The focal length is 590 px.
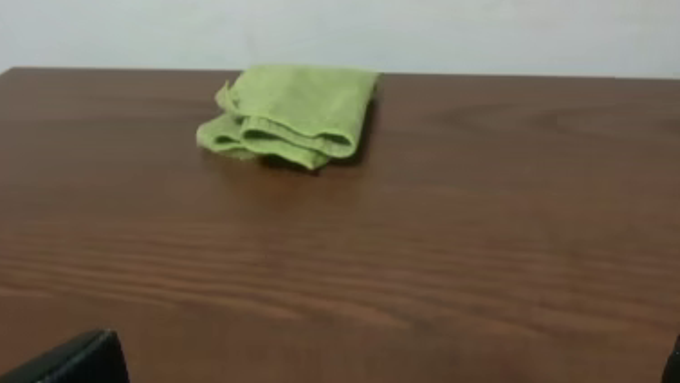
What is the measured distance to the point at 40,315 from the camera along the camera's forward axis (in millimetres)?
366

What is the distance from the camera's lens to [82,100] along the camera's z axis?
63.5 centimetres

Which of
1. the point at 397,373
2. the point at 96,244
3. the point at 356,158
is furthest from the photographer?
the point at 356,158

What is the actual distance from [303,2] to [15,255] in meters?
0.377

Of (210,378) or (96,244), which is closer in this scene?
(210,378)

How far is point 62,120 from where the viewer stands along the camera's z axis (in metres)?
0.596

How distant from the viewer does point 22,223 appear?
45.1 cm

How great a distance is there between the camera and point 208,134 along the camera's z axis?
1.645 ft

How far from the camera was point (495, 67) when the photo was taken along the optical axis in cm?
62.4

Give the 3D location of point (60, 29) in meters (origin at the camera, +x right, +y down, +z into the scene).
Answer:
(-0.338, -0.197, 0.728)

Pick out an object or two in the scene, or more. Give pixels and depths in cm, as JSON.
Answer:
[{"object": "lime-green cloth", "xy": [289, 116], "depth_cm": 47.1}]

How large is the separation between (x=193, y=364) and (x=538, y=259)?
8.31 inches

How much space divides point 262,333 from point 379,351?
6.7 centimetres

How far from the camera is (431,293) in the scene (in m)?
0.347

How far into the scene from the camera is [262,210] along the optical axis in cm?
43.6

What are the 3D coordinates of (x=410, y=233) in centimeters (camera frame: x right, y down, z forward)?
(4.8, 2.8, 39.6)

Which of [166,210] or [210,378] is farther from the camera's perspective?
[166,210]

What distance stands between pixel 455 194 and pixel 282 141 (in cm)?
14.1
